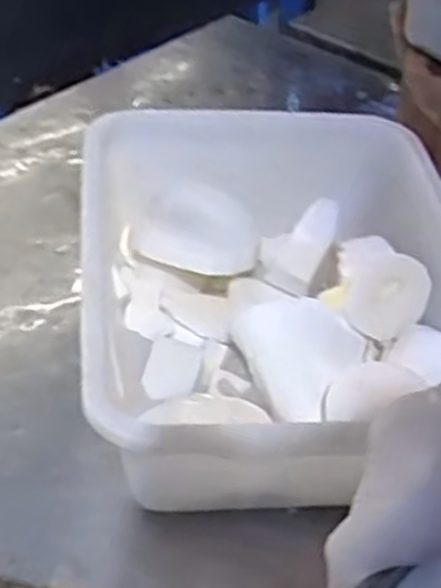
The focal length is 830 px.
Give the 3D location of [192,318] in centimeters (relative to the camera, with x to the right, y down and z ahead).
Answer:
(-2.4, 2.2, 73.3)

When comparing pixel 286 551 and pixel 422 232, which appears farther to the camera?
pixel 422 232

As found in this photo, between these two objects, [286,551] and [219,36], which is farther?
[219,36]

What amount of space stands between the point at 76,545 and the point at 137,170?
32.7 centimetres

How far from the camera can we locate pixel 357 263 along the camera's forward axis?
680mm

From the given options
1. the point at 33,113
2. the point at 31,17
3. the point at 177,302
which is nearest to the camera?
the point at 177,302

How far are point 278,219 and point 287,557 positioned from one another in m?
0.330

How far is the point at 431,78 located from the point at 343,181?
0.196 metres

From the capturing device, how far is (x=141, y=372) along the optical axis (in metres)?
0.685

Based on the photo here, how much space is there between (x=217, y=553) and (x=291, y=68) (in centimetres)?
70.0

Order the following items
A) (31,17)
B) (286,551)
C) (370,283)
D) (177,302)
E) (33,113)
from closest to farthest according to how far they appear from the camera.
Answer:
(286,551) < (370,283) < (177,302) < (33,113) < (31,17)

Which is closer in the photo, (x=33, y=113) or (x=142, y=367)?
(x=142, y=367)

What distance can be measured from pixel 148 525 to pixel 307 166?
36.2 centimetres

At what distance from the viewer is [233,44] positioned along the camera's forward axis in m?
1.107

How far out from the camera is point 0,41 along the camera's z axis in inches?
57.40

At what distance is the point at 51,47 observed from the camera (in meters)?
1.562

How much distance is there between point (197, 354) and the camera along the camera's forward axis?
27.84 inches

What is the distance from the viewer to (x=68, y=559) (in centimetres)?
56.2

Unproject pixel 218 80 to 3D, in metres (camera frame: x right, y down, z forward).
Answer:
(-0.003, -0.264, 1.069)

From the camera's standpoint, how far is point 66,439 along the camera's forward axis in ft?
2.147

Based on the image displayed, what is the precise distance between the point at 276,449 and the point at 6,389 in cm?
27.8

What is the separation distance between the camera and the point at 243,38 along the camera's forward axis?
3.681 ft

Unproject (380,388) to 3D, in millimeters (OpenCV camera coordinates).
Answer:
(116, 69, 601)
